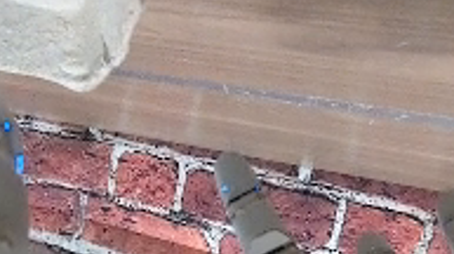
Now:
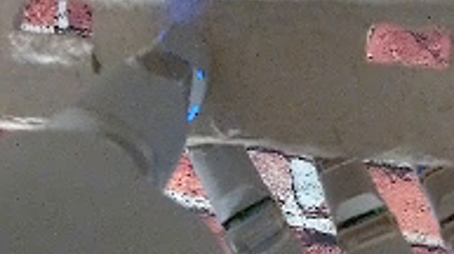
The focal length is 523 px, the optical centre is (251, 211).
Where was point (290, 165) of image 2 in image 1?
out of view
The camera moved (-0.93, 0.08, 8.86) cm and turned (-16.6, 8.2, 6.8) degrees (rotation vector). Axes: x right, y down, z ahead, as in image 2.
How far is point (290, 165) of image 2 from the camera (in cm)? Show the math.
In image 1: out of view, so can't triangulate
Depth: about 51.2 cm
